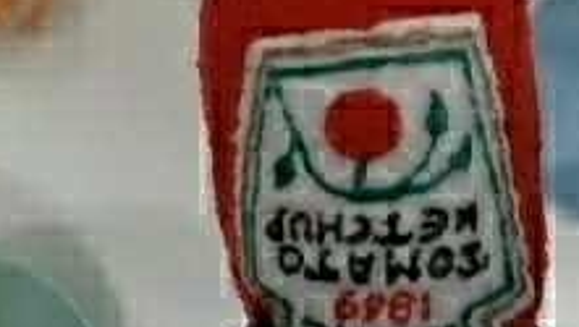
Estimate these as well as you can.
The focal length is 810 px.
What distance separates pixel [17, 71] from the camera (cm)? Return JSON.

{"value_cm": 38.0}

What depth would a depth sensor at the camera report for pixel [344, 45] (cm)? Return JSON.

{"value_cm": 13.4}

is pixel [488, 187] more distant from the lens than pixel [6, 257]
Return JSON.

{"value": false}

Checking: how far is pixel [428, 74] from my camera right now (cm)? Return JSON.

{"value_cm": 13.5}

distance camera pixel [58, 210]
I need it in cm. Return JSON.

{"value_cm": 37.8}

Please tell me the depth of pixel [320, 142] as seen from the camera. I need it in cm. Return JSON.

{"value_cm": 13.8}

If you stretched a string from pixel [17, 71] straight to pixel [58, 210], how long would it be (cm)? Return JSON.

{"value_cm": 6.9}

